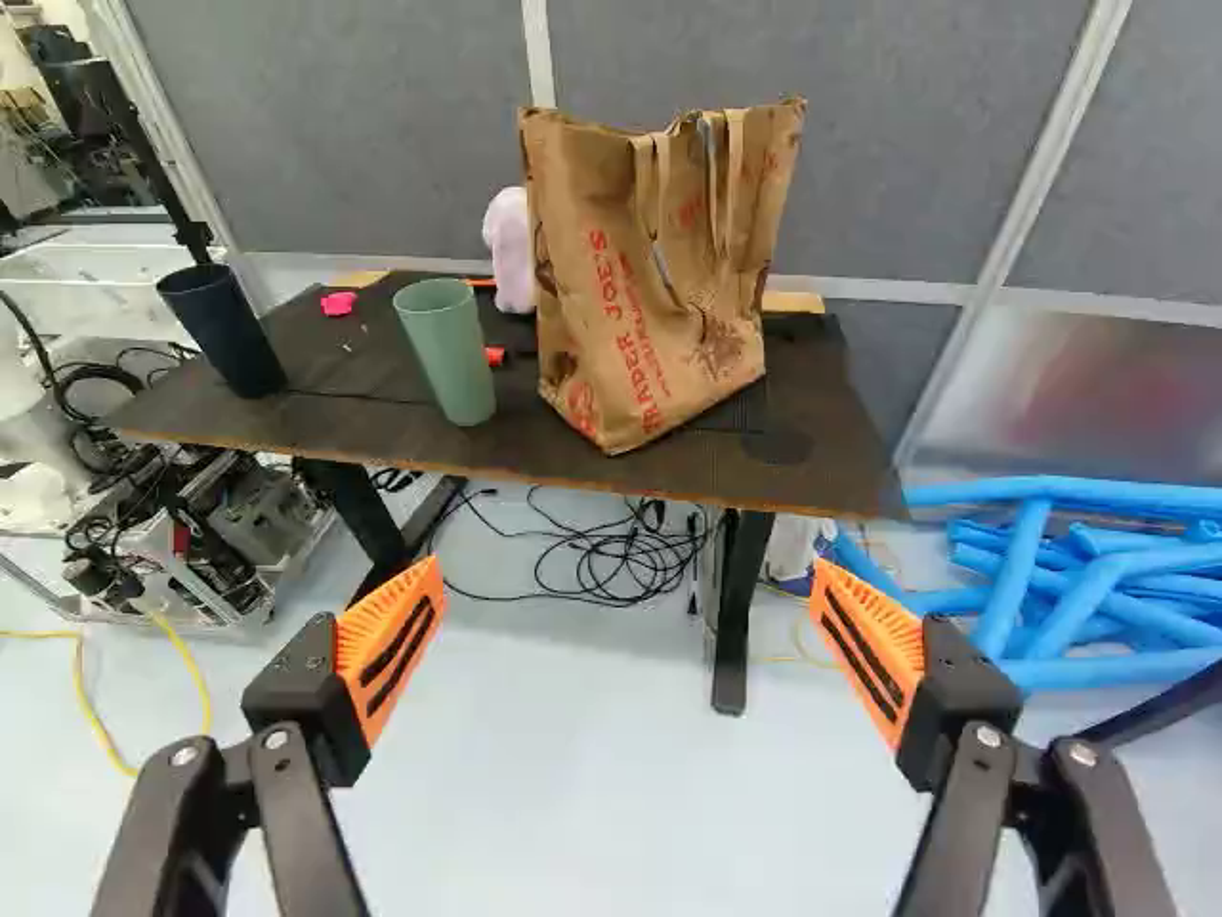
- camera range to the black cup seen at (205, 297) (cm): 56.3
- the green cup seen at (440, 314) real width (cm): 7.5
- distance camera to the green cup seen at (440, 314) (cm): 49.3
